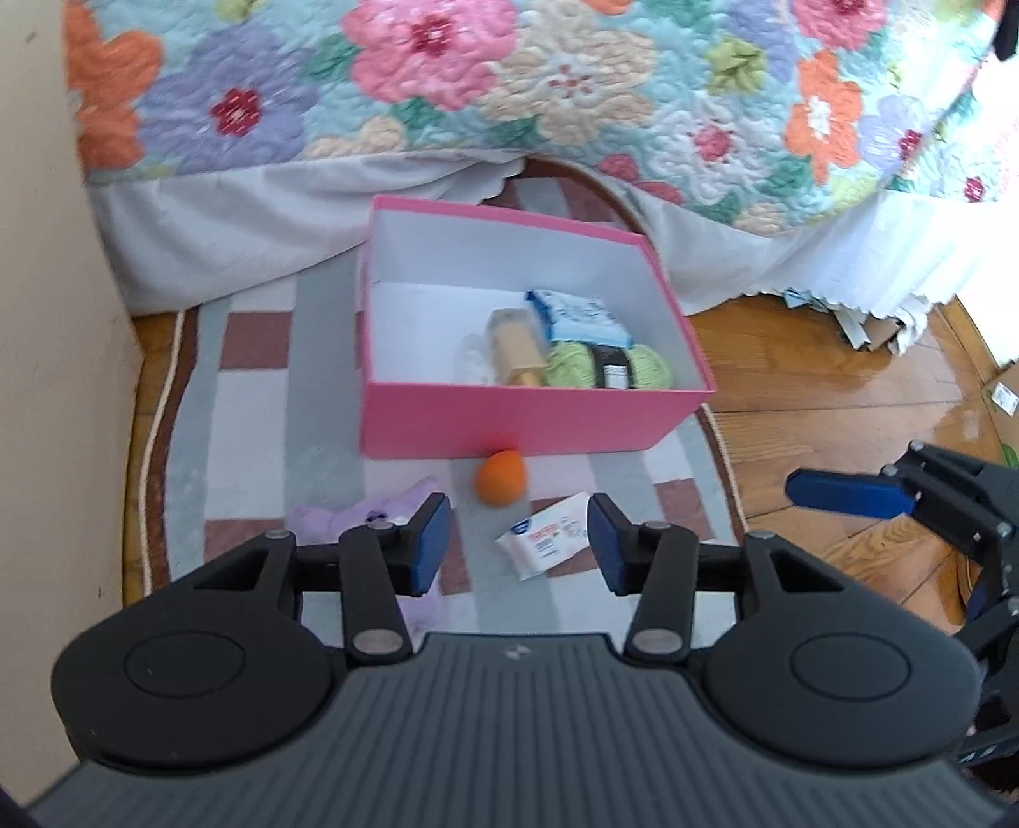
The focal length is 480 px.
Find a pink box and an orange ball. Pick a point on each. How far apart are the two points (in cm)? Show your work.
Pink box: at (440, 265), depth ≈ 48.1 cm
Orange ball: at (500, 481), depth ≈ 36.9 cm
Offset in the image plane ≈ 21.3 cm
Depth offset = 48.1 - 36.9 = 11.2 cm
Total distance = √(offset in the image plane² + depth offset²) = √(21.3² + 11.2²) = 24.1 cm
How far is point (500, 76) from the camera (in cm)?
36.6
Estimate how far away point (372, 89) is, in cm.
37.5
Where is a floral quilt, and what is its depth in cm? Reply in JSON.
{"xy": [765, 116], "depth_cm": 36.7}
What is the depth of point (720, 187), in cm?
46.0
